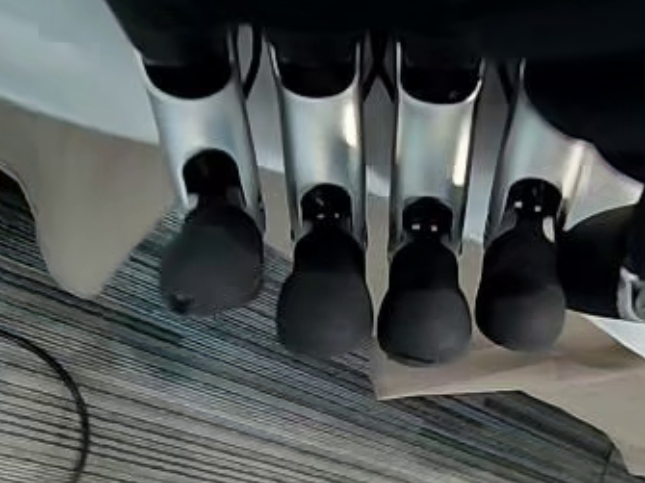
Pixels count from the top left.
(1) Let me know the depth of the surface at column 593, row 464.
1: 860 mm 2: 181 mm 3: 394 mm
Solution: 1: 860 mm
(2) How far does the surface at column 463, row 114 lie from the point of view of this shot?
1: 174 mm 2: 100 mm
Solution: 2: 100 mm
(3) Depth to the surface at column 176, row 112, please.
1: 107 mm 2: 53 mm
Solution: 1: 107 mm
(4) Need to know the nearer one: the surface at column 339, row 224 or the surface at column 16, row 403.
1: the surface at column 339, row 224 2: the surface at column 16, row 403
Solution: 1: the surface at column 339, row 224
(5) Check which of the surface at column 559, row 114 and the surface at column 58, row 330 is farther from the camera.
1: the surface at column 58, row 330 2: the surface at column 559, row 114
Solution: 1: the surface at column 58, row 330
